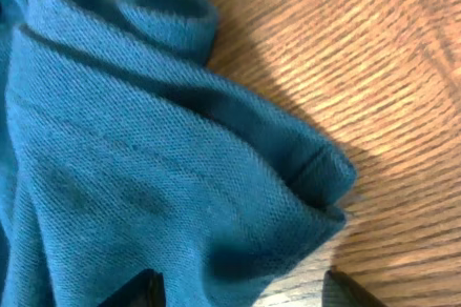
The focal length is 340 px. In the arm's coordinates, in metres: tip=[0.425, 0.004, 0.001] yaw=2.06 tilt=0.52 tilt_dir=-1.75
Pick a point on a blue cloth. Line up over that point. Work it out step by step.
Blue cloth: pixel (108, 166)
Where the gripper would land: (249, 280)
Offset right in the image ≈ -0.038 m
Offset up in the image ≈ 0.033 m
Image right, in the arm's axes = (cos(yaw), sin(yaw)) = (cos(2.06), sin(2.06)) = (-0.470, 0.883)
Image up, in the arm's axes = (-sin(yaw), cos(yaw)) = (-0.883, -0.470)
Move = offset right × image right + offset up × image up = -0.038 × (-0.470, 0.883) + 0.033 × (-0.883, -0.470) = (-0.011, -0.049) m
Goal = tip + move = (0.425, 0.004) + (-0.011, -0.049) = (0.414, -0.045) m
Distance to move = √((-0.011)² + (-0.049)²) = 0.050 m
Lined up already (within 0.02 m)? 0.050 ≥ 0.02, so no
